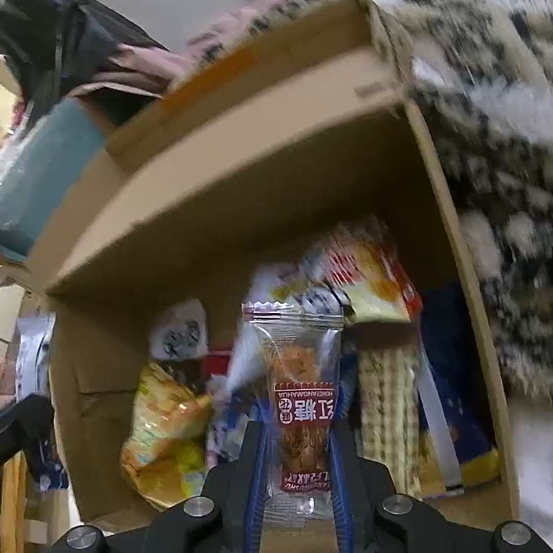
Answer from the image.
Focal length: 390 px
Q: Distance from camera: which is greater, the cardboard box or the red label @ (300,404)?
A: The cardboard box.
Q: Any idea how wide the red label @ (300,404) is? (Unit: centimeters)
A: 1.8 cm.
